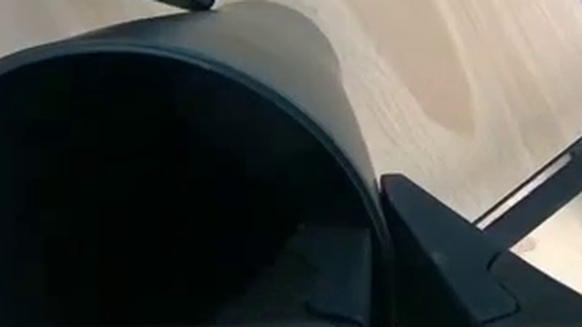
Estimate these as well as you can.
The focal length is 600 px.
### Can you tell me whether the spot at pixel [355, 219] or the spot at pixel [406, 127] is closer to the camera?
spot at pixel [355, 219]

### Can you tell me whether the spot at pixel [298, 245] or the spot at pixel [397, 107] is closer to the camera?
spot at pixel [298, 245]

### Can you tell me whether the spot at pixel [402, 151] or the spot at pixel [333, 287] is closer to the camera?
spot at pixel [333, 287]

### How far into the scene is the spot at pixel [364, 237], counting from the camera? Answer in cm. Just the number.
7.9

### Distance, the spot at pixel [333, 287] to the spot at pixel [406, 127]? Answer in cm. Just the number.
18.7

